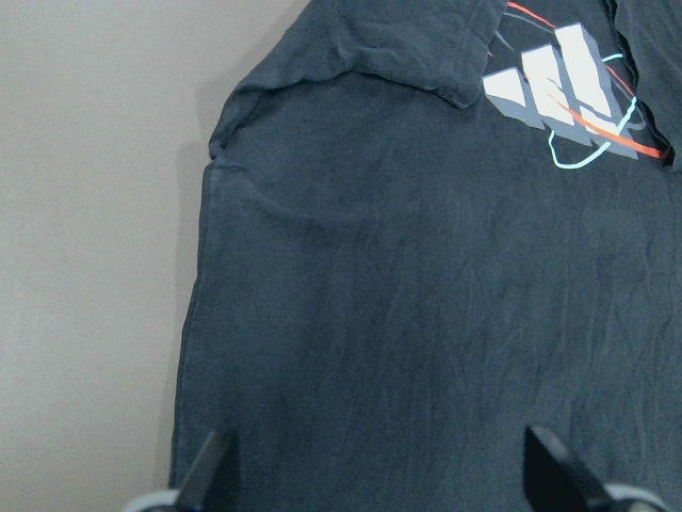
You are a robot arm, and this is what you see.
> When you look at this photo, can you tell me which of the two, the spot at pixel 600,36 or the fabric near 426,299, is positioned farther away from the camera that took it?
The farther one is the spot at pixel 600,36.
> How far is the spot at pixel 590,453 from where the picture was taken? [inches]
It's about 13.1in away.
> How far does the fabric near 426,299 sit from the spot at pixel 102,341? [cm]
It comes to 17.8cm.
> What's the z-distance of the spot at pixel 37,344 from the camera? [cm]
About 21.9cm from the camera.
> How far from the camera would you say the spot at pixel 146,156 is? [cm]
Maybe 25.5cm.
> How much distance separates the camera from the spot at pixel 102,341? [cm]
Roughly 23.0cm.
